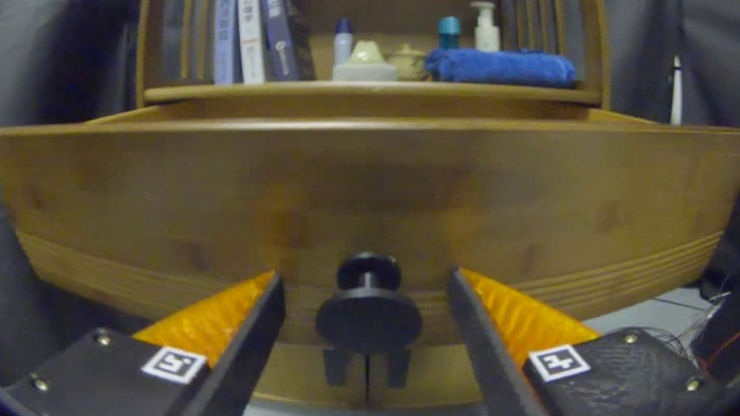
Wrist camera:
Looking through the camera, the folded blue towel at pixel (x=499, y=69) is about 349 millimeters away.
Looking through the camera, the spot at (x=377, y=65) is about 347 millimeters away.
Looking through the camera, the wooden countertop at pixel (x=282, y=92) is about 319 millimeters away.
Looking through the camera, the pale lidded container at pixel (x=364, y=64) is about 347 millimeters away.
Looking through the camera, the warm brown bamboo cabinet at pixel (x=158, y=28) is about 309 millimeters away.
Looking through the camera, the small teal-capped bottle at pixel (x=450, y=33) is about 513 millimeters away.
